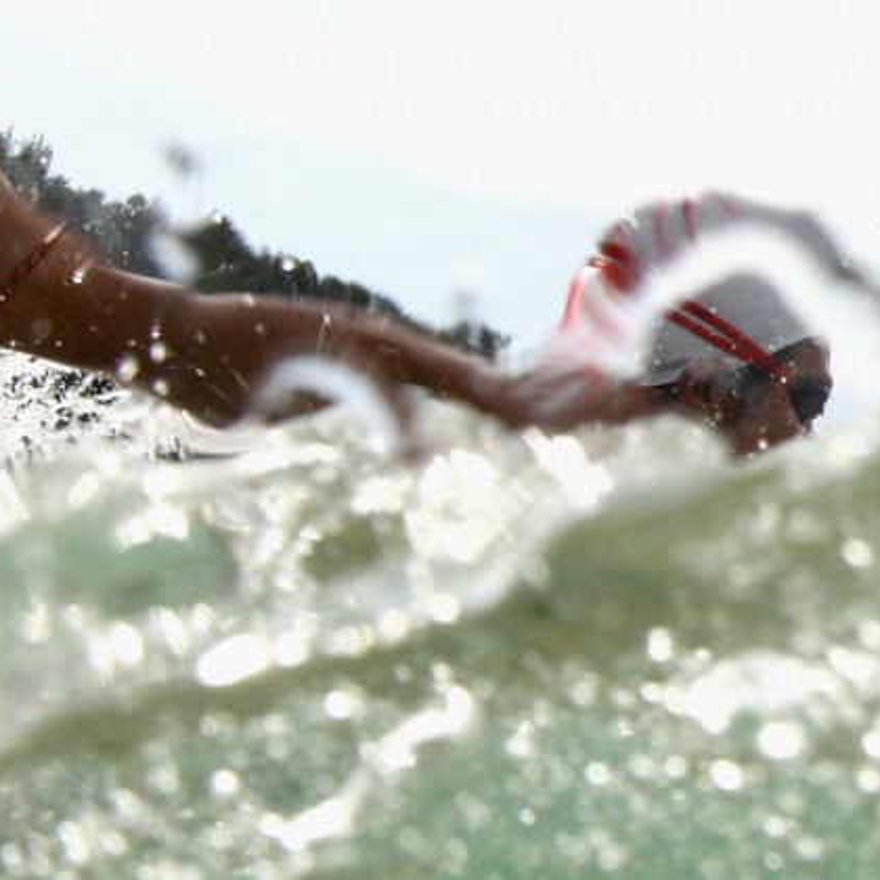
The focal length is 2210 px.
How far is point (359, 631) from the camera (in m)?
1.050
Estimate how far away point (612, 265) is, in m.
1.689
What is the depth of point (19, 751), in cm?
101.5
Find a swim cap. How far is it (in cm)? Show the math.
Position in the image: (700, 317)
Opposite edges: (543, 346), (837, 252)
Apparent size = √((837 − 543)² + (346 − 252)²) = 309 px
Real size ≈ 23.0 cm
Depth = focal length × real size / apparent size = 2210 × 23.0 / 309 = 164.5 cm
